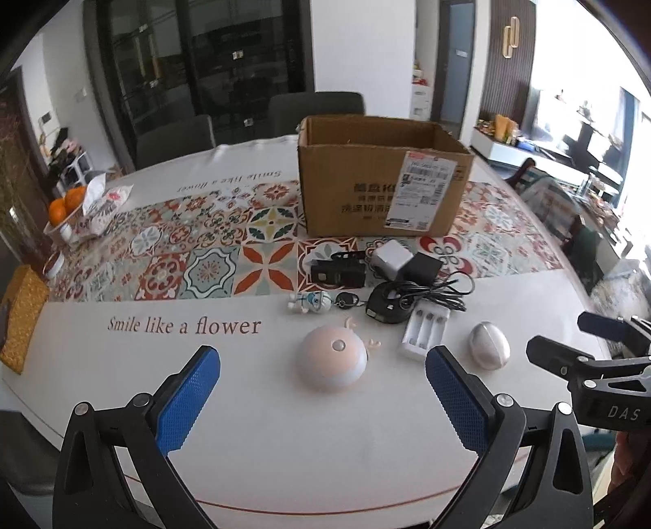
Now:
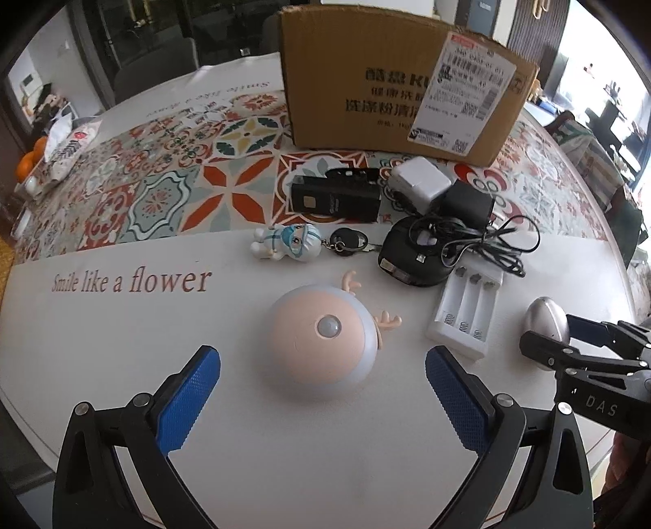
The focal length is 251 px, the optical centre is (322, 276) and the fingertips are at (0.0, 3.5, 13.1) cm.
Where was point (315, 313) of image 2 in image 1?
[330, 338]
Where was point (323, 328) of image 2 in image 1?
[335, 346]
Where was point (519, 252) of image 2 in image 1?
[460, 295]
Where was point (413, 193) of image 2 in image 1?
[386, 266]
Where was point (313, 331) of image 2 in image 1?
[329, 347]
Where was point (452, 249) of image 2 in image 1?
[410, 299]
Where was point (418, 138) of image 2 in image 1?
[391, 224]
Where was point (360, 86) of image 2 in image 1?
[350, 196]
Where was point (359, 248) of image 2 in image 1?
[353, 304]
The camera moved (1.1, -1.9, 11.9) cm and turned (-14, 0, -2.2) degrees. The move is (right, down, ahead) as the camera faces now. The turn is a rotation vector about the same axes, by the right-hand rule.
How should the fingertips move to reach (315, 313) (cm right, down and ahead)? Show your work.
In image 1: (330, 338)
Lens distortion: small
Without the rotation = (330, 338) rotated by (14, 0, 2.2) degrees = (329, 276)
Parallax in y = 276 - 313 = -37 px
Pixels from centre = 276 - 276 = 0 px
Depth = (focal length * move down - pixels from centre * move ahead) / parallax = (251 * (-1.9) - 0 * 11.9) / (-37) = (-476.9 - 0) / (-37) = -476.9 / (-37) = 12.9 cm
Right of the camera = (x - centre x) * depth / focal length = (315 - 322) * 12.9 / 251 = -0.4 cm
Down from the camera = (y - centre y) * depth / focal length = (313 - 276) * 12.9 / 251 = 1.9 cm
From the fingertips = (right, down, depth) - fingertips = (-0.4, 1.9, 12.9) - (0.0, 3.5, 13.1) = (-0.4, -1.6, -0.2) cm
Would closing now pinch that exact spot? maybe
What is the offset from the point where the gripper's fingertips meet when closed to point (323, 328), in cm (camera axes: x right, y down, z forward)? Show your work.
In image 1: (335, 346)
Lens distortion: small
Without the rotation = (335, 346) rotated by (14, 0, 2.2) degrees = (333, 283)
Parallax in y = 283 - 328 = -45 px
Pixels from centre = 283 - 276 = 7 px
Depth = (focal length * move down - pixels from centre * move ahead) / parallax = (251 * (-1.9) - 7 * 11.9) / (-45) = (-476.9 - 83.3) / (-45) = -560.2 / (-45) = 12.4 cm
Right of the camera = (x - centre x) * depth / focal length = (323 - 322) * 12.4 / 251 = 0.0 cm
Down from the camera = (y - centre y) * depth / focal length = (328 - 276) * 12.4 / 251 = 2.6 cm
From the fingertips = (right, down, depth) - fingertips = (0.0, 2.6, 12.4) - (0.0, 3.5, 13.1) = (0.0, -0.9, -0.7) cm
Would closing now pinch that exact spot? maybe
